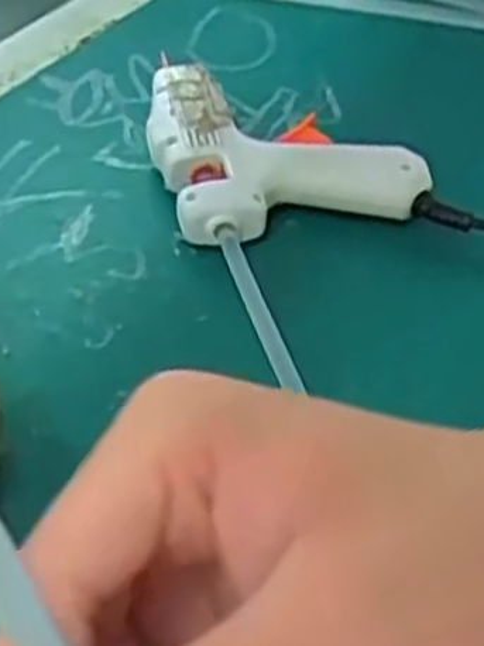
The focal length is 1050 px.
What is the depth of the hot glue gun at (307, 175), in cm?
47.6
